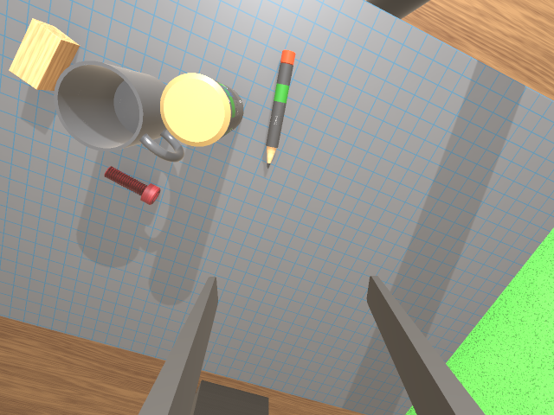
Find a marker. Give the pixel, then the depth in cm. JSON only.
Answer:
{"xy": [280, 103], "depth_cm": 32.3}

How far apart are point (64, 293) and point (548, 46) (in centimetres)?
172.0

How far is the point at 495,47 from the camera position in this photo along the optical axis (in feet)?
3.635

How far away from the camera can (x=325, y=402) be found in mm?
511

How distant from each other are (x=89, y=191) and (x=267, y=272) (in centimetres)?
26.0

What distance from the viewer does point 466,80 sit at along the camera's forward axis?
335mm

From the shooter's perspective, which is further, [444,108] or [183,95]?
[444,108]

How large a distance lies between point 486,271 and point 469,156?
0.609 feet

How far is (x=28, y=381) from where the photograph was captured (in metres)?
1.612

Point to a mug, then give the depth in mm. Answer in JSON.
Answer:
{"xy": [112, 108], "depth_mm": 326}

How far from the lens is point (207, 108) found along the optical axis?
211mm

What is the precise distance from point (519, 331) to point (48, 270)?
2.260ft

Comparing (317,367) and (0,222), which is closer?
(0,222)

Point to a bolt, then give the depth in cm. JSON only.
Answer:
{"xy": [133, 185], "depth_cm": 34.6}

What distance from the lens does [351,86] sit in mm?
334

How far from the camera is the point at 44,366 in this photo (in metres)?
1.577

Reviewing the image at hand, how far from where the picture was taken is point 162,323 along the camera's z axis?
440 millimetres

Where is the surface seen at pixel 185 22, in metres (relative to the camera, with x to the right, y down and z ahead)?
(-0.099, -0.200, 0.306)

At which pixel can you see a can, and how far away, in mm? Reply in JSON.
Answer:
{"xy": [199, 109], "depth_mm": 211}

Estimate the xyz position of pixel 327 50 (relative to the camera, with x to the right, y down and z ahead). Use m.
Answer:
(0.057, -0.177, 0.320)

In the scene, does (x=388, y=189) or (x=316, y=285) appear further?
(x=316, y=285)

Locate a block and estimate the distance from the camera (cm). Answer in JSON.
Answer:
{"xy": [43, 55], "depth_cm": 28.6}
